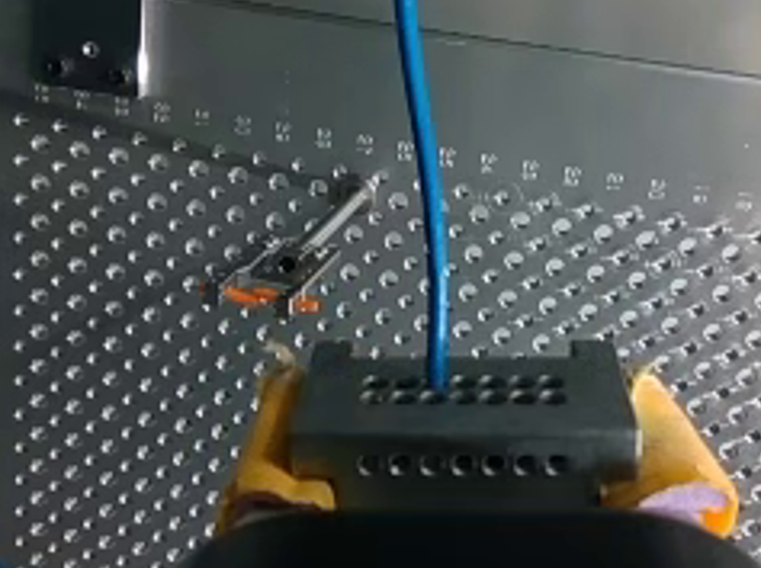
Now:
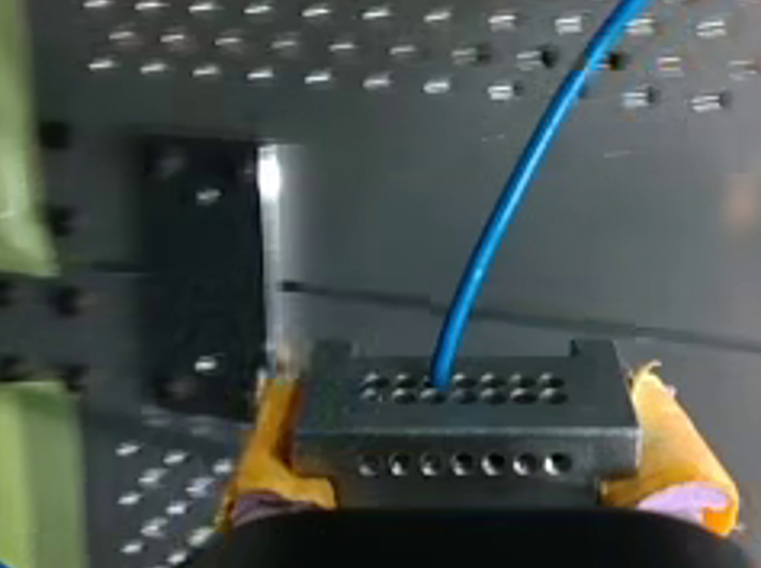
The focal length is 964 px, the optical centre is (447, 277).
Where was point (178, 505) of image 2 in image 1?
[62, 162]
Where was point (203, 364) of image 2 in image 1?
[87, 48]
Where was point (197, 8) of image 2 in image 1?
out of view
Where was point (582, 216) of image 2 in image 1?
out of view
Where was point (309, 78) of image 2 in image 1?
out of view
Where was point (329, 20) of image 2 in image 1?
out of view
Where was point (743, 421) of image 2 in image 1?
[463, 95]
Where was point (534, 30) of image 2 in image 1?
out of view
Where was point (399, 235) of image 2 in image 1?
out of view
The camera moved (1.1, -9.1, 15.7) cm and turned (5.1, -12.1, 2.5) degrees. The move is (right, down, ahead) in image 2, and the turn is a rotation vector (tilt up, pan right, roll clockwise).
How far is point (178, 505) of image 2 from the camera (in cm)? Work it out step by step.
In image 1: (62, 162)
Lens distortion: small
Corrected for the turn = (62, 162) rotated by (-5.1, 12.1, -2.5) degrees = (282, 264)
Shift in y = 264 - 505 = -241 px
Pixels from centre = 264 - 277 = -13 px
Depth = (focal length * move down - pixels from centre * move ahead) / shift = (964 * (-9.1) - (-13) * 15.7) / (-241) = (-8772.4 - (-204.1)) / (-241) = -8568.3 / (-241) = 35.6 cm
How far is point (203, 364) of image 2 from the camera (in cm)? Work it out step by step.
In image 1: (87, 48)
Lens distortion: small
Corrected for the turn = (87, 48) rotated by (-5.1, 12.1, -2.5) degrees = (302, 157)
Shift in y = 157 - 364 = -207 px
Pixels from centre = 157 - 277 = -120 px
Depth = (focal length * move down - pixels from centre * move ahead) / shift = (964 * (-9.1) - (-120) * 15.7) / (-207) = (-8772.4 - (-1884)) / (-207) = -6888.4 / (-207) = 33.3 cm
